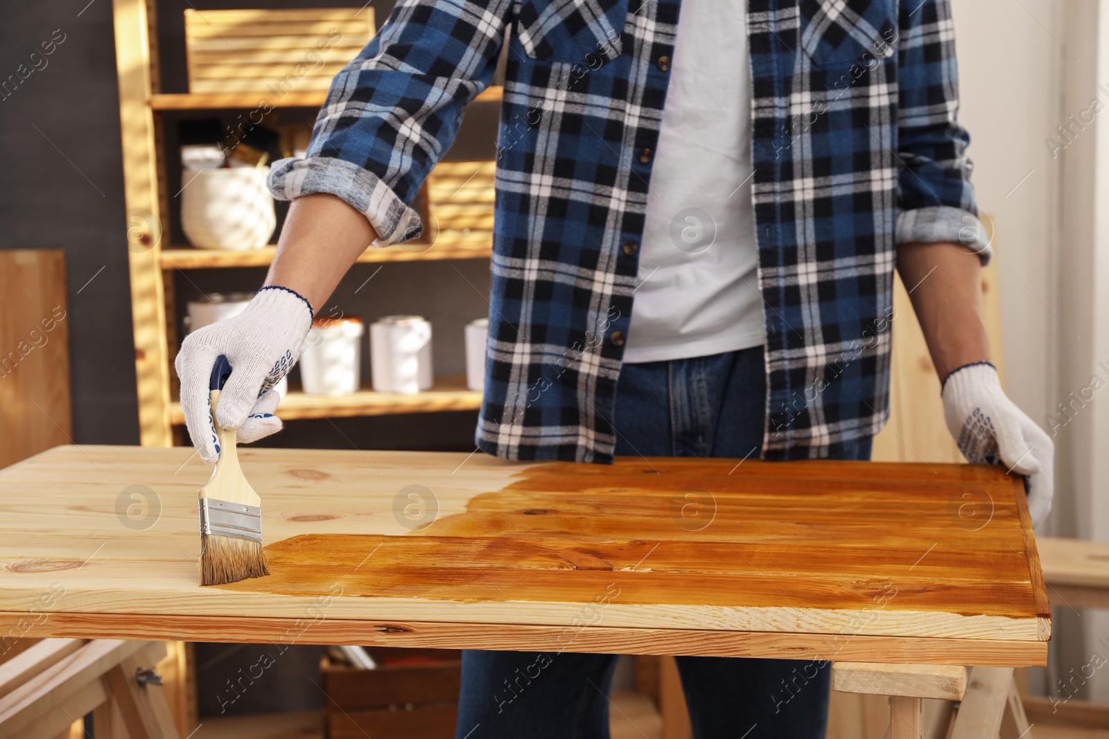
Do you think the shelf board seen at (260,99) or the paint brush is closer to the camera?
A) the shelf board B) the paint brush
B
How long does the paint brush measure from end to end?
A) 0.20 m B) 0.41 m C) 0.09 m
A
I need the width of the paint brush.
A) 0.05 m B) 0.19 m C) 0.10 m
A
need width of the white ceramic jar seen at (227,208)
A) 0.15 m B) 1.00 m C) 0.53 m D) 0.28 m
A
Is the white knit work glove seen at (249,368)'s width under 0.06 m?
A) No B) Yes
A
